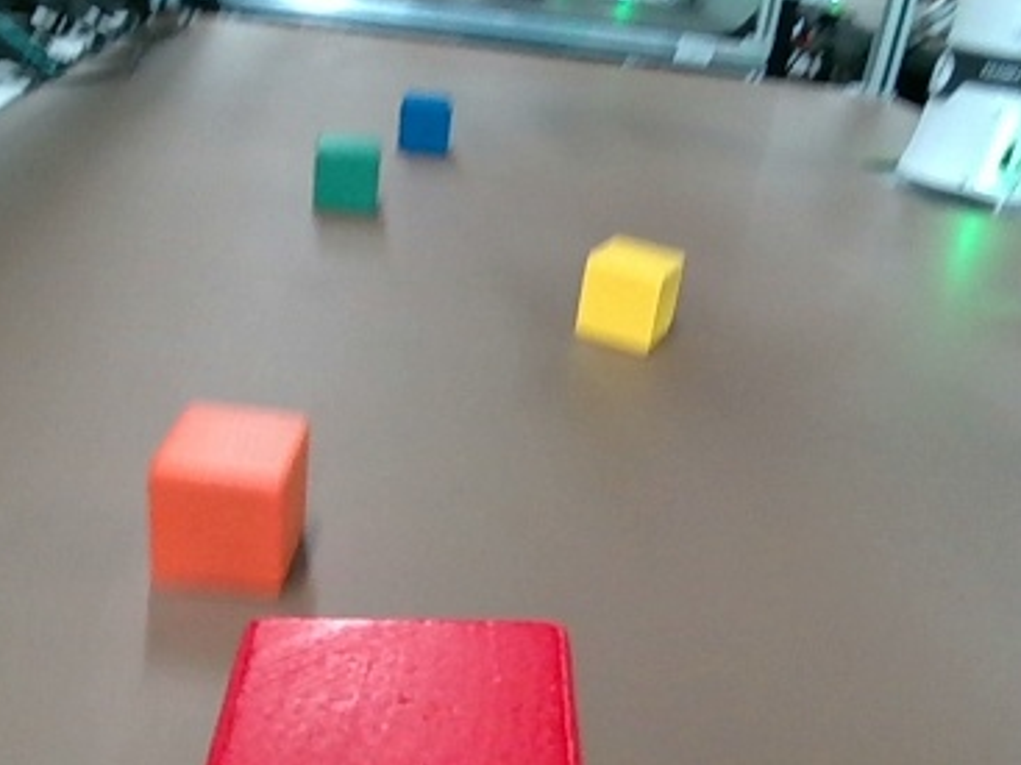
Q1. Along the camera's depth axis, is the blue cube @ [421, 109] closer or farther than the yellow cube @ [632, 274]?
A1. farther

Q2. Suppose the fingers open to 4 cm. Is the yellow cube @ [632, 274] too wide to slip between them?
A2. Yes

Q3. Looking through the camera, how would the blue cube @ [421, 109] have to move, left/right, up/down and forward/back, to end up at the green cube @ [349, 165]? (Unit: centimetres) No need to be exact. Positive means left and down and forward.
A3. 5, 11, -22

Q4. Which way must the yellow cube @ [632, 274] move to reach the blue cube @ [421, 109], left or right?
A4. left

